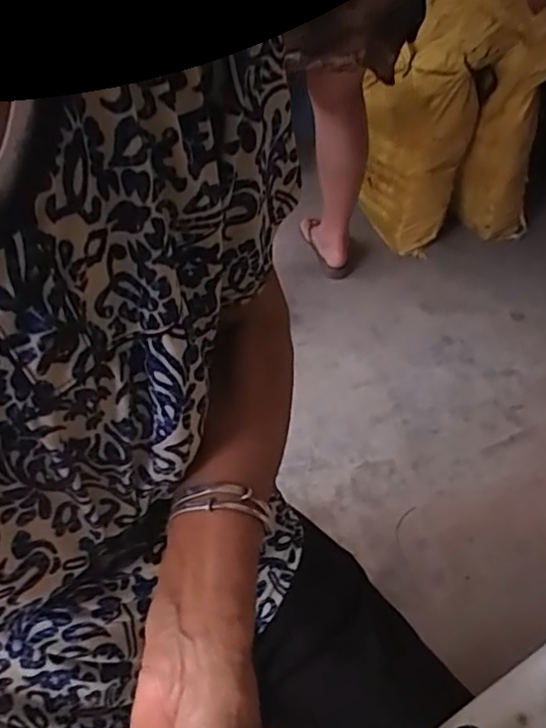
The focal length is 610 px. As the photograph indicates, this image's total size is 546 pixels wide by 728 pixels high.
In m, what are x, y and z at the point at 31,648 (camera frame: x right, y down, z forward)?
(-0.145, 0.171, 0.361)

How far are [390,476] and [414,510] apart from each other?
8.2 cm

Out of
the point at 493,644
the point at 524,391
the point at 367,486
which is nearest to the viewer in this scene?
the point at 493,644

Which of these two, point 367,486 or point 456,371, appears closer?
point 367,486

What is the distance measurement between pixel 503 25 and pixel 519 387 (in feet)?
2.62

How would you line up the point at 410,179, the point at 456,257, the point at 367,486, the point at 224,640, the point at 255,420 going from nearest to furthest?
the point at 224,640
the point at 255,420
the point at 367,486
the point at 410,179
the point at 456,257

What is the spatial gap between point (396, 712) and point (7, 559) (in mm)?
321

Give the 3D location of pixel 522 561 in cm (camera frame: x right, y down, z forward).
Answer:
(46.6, 36.8, 109.0)

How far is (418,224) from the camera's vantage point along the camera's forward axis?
5.231 feet

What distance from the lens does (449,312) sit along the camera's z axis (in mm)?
1568

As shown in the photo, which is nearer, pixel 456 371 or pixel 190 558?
pixel 190 558

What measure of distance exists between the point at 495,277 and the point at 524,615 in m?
0.94

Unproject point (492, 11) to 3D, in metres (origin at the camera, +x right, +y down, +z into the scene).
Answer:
(0.489, -0.778, 1.393)

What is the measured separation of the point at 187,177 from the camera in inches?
10.49

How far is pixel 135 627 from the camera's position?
0.40 metres

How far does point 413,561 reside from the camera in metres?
1.11

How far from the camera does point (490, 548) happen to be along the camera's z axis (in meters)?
1.12

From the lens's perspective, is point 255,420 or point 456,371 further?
point 456,371

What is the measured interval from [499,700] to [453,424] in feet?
3.15

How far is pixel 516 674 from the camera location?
42.5 centimetres

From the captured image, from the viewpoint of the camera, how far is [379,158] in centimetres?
156.4

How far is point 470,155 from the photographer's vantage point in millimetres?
1570
